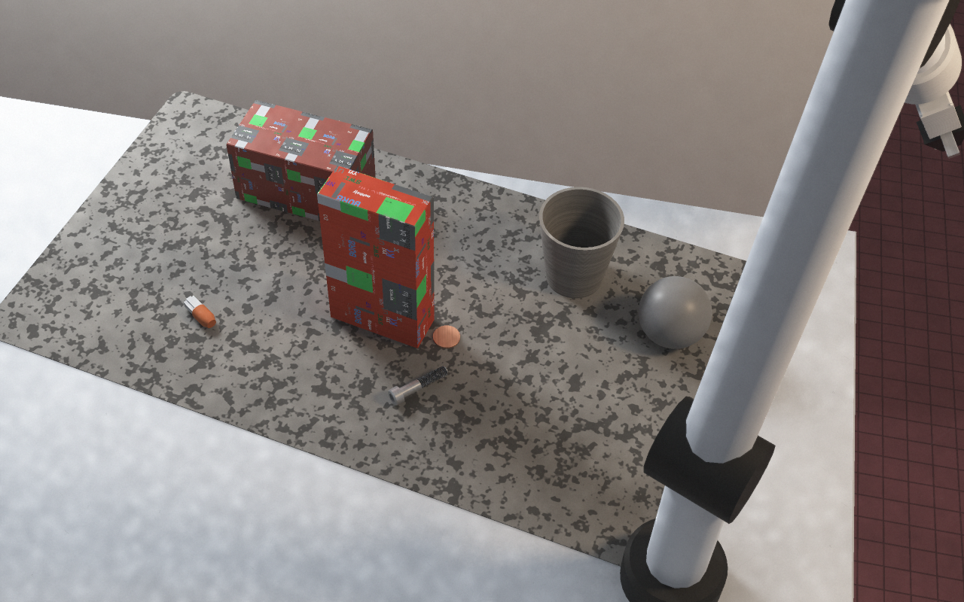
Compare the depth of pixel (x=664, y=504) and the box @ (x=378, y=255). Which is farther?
The box @ (x=378, y=255)
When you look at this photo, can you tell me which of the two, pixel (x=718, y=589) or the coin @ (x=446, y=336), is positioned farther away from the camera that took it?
The coin @ (x=446, y=336)
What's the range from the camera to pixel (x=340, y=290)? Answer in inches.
44.6 inches
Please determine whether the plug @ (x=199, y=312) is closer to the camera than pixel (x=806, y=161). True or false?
False
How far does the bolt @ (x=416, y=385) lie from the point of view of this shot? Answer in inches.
43.8 inches
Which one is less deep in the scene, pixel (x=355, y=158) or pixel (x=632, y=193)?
Pixel (x=355, y=158)
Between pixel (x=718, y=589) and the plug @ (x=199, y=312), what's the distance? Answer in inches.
20.7 inches
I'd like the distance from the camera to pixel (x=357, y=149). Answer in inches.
47.3 inches
